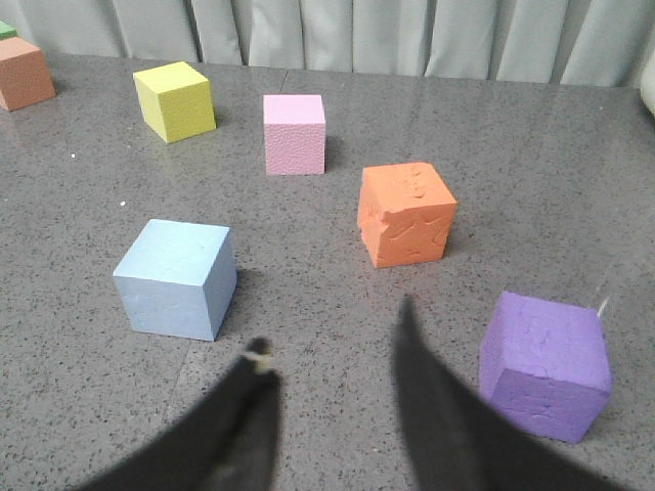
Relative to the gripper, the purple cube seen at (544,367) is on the right.
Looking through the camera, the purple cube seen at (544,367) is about 11.0 in away.
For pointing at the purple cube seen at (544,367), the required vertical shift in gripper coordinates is down.
